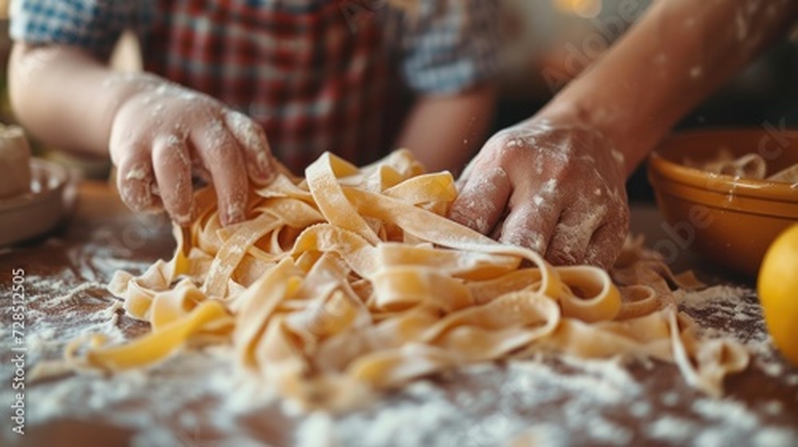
Of the homemade pasta at (388, 294) and point (37, 29), the one farther from the camera is point (37, 29).
Of point (524, 178) and point (91, 35), the one farther from the camera is point (91, 35).
Measured in 3D, the distance from the homemade pasta at (388, 294) to point (37, 29) is 0.391 metres.
Judging by eye, point (768, 222) is 0.711 metres from the camera.
distance from point (91, 35) to point (524, 178) is roughly 0.372 metres
